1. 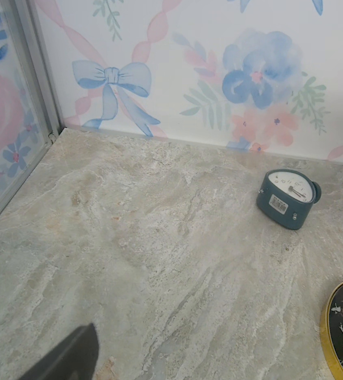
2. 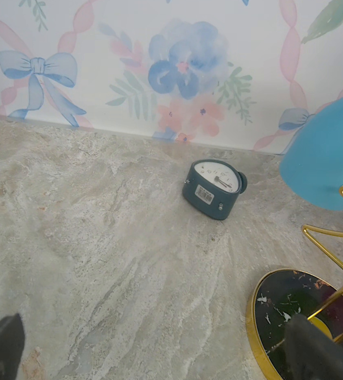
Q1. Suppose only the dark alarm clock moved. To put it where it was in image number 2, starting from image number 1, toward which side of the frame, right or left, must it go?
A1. Left

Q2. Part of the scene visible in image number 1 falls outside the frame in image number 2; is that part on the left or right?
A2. Left

